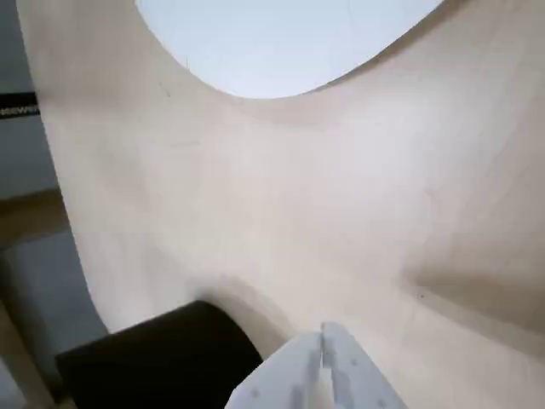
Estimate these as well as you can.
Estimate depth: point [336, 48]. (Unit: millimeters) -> Maybe 82 mm.
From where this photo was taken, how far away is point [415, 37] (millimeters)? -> Depth: 76 mm.
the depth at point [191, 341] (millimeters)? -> Depth: 167 mm.
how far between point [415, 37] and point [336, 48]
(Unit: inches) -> About 0.8 in apart.
